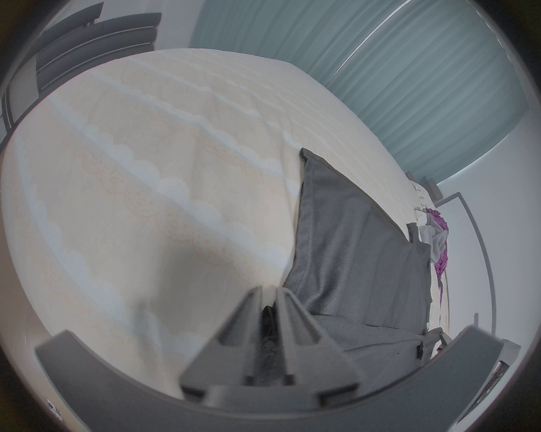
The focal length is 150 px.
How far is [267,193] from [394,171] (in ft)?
2.821

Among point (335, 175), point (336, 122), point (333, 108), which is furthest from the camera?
point (333, 108)

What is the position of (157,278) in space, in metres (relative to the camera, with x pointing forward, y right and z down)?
(0.066, -0.063, 0.035)

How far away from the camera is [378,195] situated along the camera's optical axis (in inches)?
11.15

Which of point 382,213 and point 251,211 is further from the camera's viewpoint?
point 382,213

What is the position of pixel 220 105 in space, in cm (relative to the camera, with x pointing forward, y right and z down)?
(15.3, -6.2, -14.2)

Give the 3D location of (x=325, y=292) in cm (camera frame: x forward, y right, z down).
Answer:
(10.6, 4.4, 6.1)

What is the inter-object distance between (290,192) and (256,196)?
3.9cm

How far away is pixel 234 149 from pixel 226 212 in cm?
6.6

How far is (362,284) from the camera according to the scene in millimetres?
138

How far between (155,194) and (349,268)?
175mm

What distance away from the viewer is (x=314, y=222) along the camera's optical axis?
13.7 cm

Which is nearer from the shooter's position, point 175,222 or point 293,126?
point 175,222

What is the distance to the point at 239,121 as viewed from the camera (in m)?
0.154

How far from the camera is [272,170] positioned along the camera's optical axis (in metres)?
0.143

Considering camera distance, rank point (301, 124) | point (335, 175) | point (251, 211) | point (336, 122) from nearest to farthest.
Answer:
point (251, 211), point (335, 175), point (301, 124), point (336, 122)

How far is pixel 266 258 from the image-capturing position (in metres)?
0.105

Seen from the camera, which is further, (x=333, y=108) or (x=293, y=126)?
(x=333, y=108)

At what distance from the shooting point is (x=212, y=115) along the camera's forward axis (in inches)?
5.42

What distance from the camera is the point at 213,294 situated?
0.079m

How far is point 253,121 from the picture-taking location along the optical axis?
6.55 inches

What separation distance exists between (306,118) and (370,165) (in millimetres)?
235

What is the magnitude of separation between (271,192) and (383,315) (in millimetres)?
211
